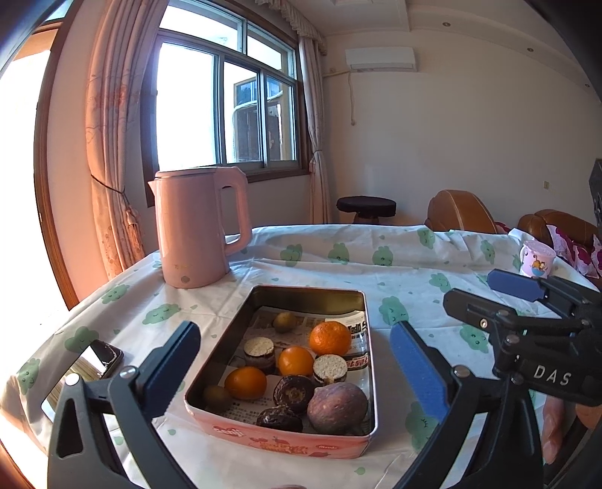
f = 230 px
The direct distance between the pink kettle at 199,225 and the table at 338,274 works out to 26.9 cm.
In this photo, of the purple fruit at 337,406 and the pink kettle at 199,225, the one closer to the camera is the purple fruit.
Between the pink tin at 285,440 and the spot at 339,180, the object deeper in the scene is the spot at 339,180.
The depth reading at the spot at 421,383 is 7.0 cm.
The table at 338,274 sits 42.3 cm from the camera.
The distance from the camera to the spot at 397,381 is 19.9 cm.
